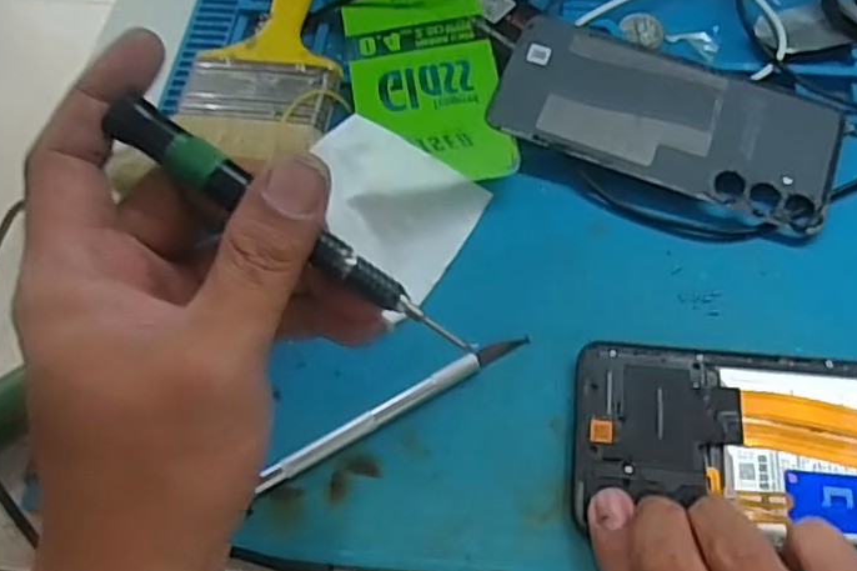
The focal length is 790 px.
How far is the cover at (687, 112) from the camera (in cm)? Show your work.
Edge pixels: (504, 66), (832, 175)
Real size across the line of sight ≈ 16.5 cm
Size in pixels = √((832 - 504)² + (175 - 66)²) = 346 px
Depth = focal length × real size / size in pixels = 790 × 16.5 / 346 = 37.7 cm
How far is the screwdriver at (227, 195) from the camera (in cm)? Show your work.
Edge pixels: (105, 113), (470, 349)
Real size across the line of sight ≈ 13.6 cm
Size in pixels = √((470 - 105)² + (349 - 113)²) = 435 px
Depth = focal length × real size / size in pixels = 790 × 13.6 / 435 = 24.7 cm
